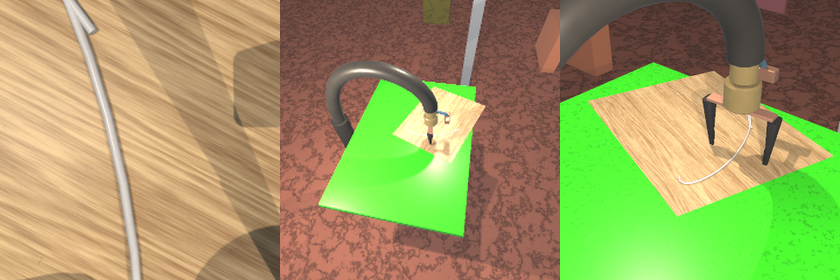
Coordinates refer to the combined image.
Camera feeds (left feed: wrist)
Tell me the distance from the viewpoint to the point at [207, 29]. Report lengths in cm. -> 12.5 cm.
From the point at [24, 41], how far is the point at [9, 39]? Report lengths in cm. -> 0.6 cm.
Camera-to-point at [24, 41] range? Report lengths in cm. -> 12.9 cm.
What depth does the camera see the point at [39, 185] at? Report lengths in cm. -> 13.3 cm.
